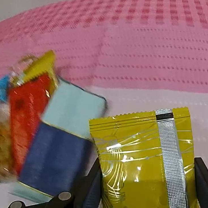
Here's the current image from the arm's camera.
### whats closer to the camera point (68, 72) or the yellow packet at (149, 179)
The yellow packet at (149, 179) is closer to the camera.

### So how far away from us is point (104, 144) in this picture?
Its depth is about 110 millimeters.

### What's the distance from my viewpoint to point (178, 76)?
Depth: 183 millimeters.

### Of point (146, 164) and point (42, 22), which has the smaller depth?
Point (146, 164) is in front.

